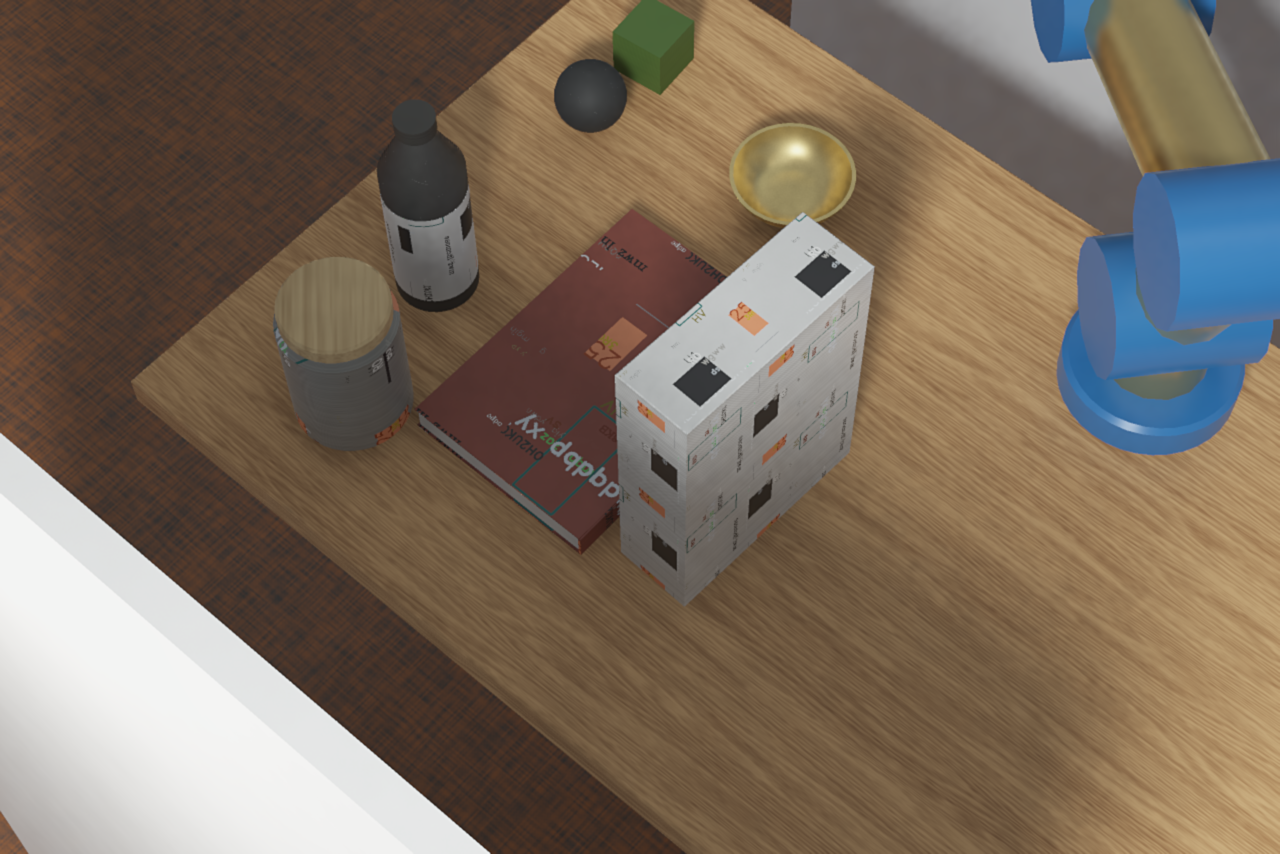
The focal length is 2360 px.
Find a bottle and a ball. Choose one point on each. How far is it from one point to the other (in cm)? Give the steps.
Bottle: pixel (427, 212), depth ~ 164.9 cm
Ball: pixel (590, 95), depth ~ 179.6 cm
Difference across the image ~ 15.1 cm
Depth difference = 179.6 - 164.9 = 14.7 cm
Distance = sqrt(difference across the image**2 + depth difference**2) = sqrt(15.1**2 + 14.7**2) = 21.1 cm
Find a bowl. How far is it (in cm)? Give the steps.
Location: (792, 174)
Opposite edges: (730, 181), (854, 167)
Span in the image = sqrt((854 - 730)**2 + (181 - 167)**2) = 125 px
Real span ~ 9.5 cm
Depth = focal length * real span / span in the image = 2360 * 9.5 / 125 = 179.4 cm
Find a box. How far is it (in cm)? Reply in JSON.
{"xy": [740, 406], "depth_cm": 146.7}
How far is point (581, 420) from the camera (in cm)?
168.2
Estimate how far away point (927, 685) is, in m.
1.60
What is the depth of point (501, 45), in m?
2.73
